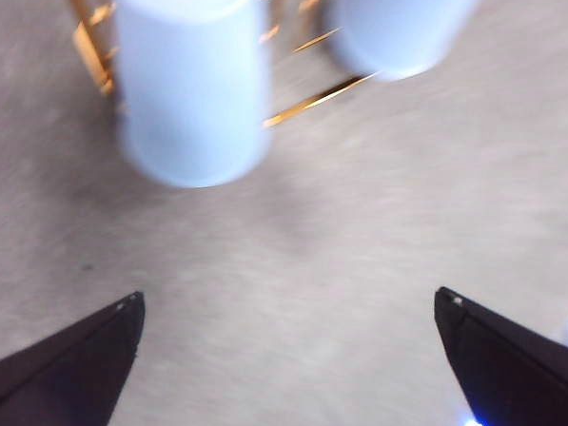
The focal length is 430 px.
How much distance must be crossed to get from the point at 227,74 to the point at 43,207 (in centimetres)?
17.3

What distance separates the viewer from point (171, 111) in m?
0.20

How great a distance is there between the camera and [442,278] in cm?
32.0

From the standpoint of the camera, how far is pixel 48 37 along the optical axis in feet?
1.00

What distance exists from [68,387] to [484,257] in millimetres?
311

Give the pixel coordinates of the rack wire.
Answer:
(312, 101)

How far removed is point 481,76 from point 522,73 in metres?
0.04

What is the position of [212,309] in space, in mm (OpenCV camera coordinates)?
(-48, 65, 288)

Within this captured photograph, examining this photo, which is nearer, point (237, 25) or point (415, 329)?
point (237, 25)

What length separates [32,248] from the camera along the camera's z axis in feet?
0.91

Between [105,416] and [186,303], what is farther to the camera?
[186,303]

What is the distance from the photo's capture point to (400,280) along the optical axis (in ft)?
1.03

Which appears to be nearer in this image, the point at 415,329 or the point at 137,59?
the point at 137,59

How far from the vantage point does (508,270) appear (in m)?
0.33

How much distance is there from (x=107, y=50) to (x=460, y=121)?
0.861 ft

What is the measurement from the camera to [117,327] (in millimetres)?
107

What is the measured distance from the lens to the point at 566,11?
0.39 meters

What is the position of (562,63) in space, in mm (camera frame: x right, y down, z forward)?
(243, -131, 375)
